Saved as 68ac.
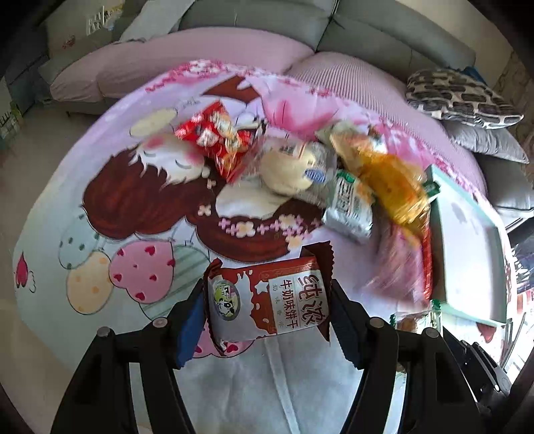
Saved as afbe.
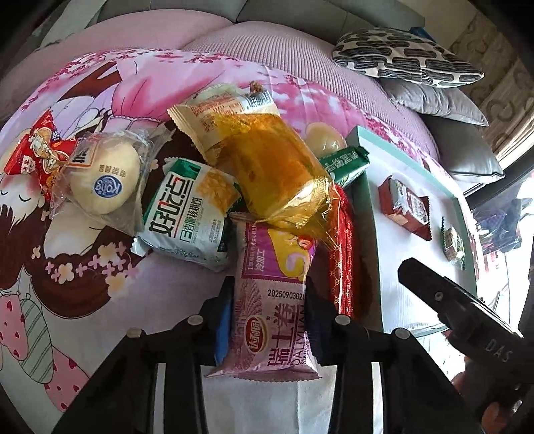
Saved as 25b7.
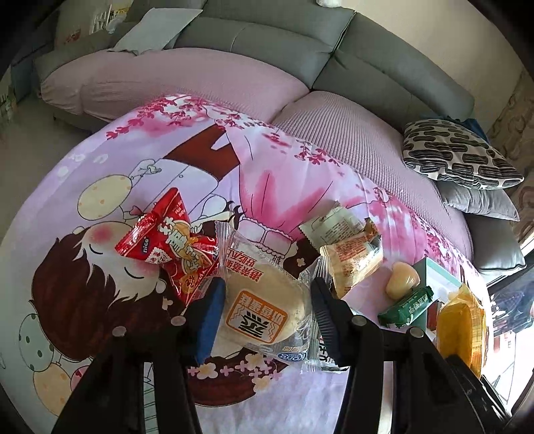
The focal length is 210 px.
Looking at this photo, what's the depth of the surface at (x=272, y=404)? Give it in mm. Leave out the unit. 128
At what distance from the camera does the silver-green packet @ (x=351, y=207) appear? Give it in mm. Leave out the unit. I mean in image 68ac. 185
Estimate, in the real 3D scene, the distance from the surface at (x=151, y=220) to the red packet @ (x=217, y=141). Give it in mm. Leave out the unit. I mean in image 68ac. 102
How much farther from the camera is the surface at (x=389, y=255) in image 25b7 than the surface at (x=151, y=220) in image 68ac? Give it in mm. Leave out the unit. 85
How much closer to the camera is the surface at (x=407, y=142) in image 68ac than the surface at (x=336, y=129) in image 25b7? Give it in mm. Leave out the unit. 119
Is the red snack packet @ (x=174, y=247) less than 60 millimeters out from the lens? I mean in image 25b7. No.
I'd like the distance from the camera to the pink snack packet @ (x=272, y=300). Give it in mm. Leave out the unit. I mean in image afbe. 96
